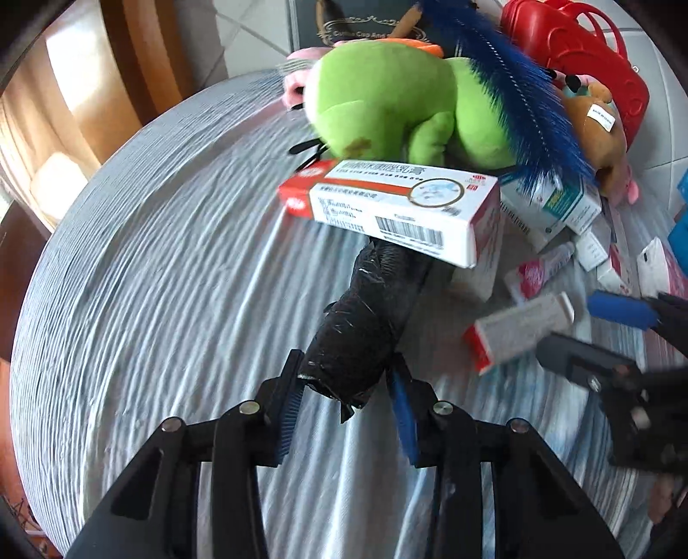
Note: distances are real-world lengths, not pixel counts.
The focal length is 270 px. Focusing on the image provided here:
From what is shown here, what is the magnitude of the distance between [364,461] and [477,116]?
225mm

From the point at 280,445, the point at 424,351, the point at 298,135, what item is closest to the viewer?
the point at 280,445

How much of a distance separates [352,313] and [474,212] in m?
0.062

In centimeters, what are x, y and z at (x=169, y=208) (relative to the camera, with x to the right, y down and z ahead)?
(-15.8, -7.5, 19.3)

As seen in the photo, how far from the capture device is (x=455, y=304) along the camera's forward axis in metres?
0.146

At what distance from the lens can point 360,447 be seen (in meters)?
0.112

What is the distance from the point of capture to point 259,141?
234 millimetres

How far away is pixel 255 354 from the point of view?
13.5cm

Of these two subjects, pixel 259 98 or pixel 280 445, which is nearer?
pixel 280 445

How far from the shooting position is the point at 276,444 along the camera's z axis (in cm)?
6.4

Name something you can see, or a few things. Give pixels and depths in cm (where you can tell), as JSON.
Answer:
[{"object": "red basket", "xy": [593, 56]}, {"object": "black wrapped roll", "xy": [365, 326], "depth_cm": 10.0}, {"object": "dark box", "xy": [356, 22]}, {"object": "blue bristle brush", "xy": [516, 85]}, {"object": "green plush", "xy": [387, 112], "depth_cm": 14.9}, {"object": "red-and-white box", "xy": [396, 205], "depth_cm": 10.6}]

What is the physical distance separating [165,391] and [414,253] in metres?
0.159

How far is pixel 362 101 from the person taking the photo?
0.475 feet

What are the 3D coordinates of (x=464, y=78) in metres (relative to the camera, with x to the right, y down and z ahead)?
(0.090, -0.157, 0.132)

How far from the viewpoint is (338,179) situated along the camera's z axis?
143mm

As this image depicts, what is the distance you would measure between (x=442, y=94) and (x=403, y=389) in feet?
0.634

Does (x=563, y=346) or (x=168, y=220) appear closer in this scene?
(x=563, y=346)

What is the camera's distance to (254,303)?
5.87 inches
